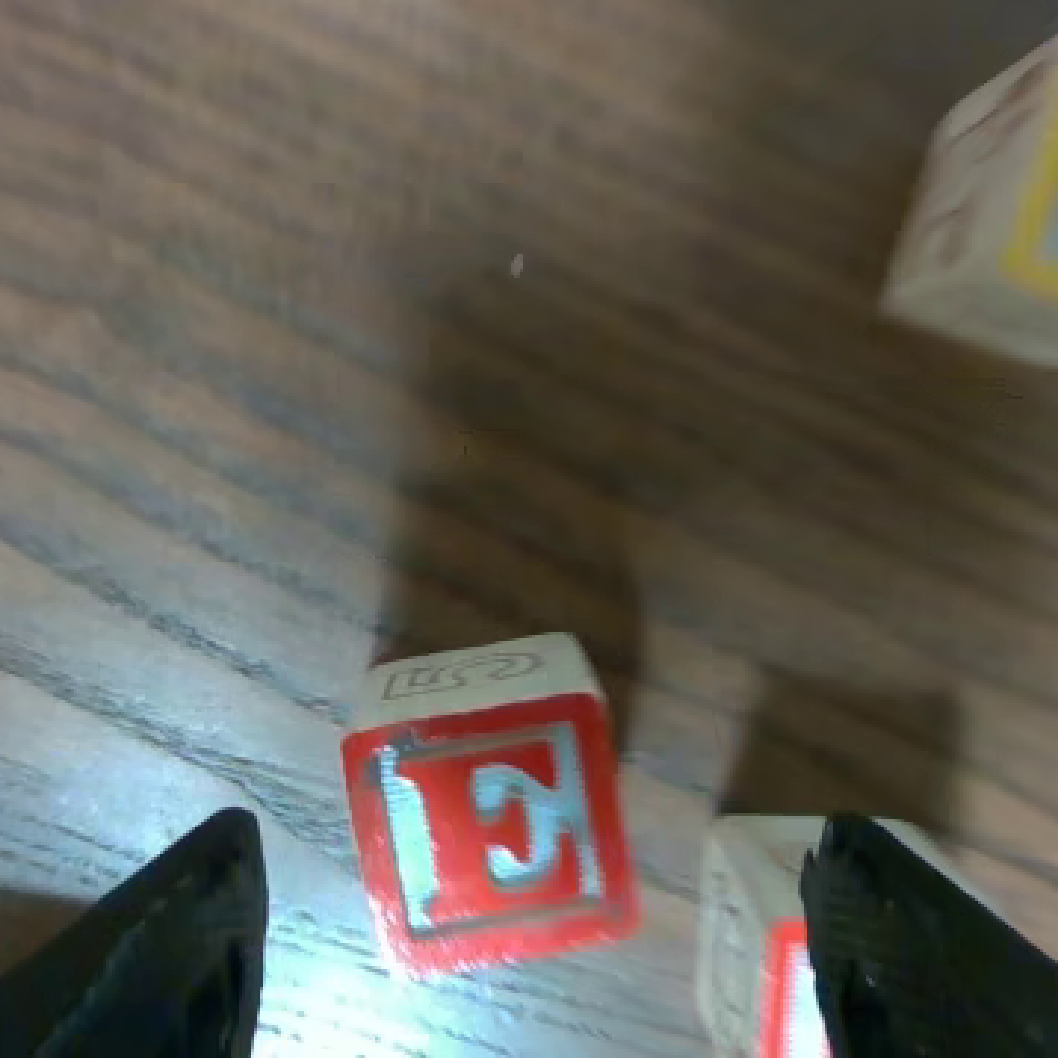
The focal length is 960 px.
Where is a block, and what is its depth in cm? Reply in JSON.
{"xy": [480, 746], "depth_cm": 10.6}
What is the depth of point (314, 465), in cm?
13.2
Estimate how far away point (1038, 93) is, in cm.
10.6
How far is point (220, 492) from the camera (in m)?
0.131
